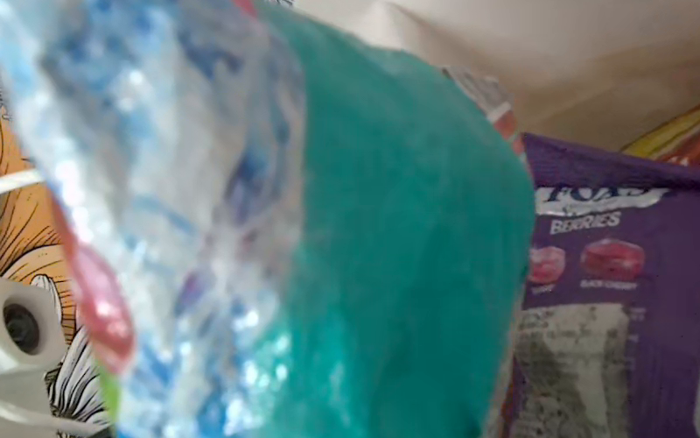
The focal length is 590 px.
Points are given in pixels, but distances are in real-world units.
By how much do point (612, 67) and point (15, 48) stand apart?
0.23 m

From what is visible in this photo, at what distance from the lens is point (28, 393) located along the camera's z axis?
20.5 cm

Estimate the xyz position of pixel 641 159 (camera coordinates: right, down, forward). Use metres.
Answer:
(0.083, -0.016, 0.168)

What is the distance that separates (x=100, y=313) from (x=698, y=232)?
0.14 m

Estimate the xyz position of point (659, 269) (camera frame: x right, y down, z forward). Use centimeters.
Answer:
(7.7, 1.2, 14.8)

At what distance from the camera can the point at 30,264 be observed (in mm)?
613

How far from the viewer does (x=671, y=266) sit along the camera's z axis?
14.6 cm

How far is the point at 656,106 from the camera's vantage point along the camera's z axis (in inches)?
10.00

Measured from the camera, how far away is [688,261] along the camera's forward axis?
14.3cm

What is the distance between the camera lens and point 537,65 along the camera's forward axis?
0.741 ft

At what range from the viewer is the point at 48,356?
0.21 metres

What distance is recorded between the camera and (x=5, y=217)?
1.976ft

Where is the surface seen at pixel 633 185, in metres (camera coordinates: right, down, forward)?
(0.082, -0.009, 0.171)

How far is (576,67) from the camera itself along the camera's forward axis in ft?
0.75

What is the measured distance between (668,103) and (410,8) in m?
0.13
